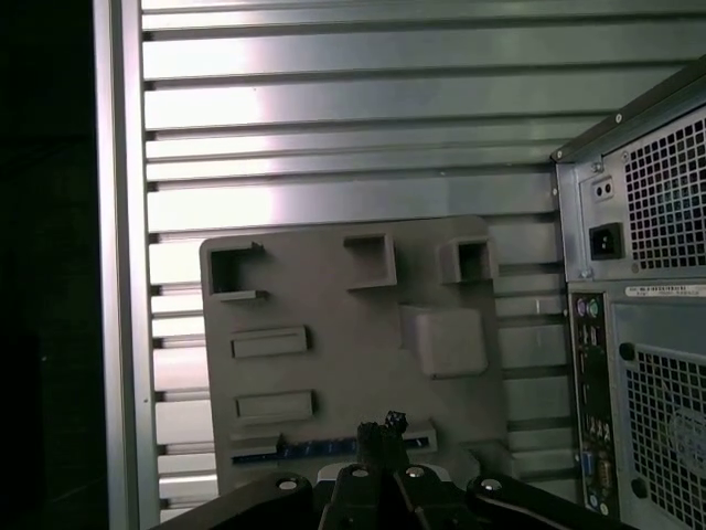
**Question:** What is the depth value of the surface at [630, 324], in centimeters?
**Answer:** 25.9 cm.

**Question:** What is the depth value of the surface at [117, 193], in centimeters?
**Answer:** 33.0 cm.

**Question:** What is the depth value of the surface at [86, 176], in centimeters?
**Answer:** 112.6 cm.

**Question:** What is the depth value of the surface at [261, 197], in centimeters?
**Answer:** 33.4 cm.

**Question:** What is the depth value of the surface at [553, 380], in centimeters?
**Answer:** 33.4 cm.

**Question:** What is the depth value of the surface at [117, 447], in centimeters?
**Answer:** 32.0 cm.

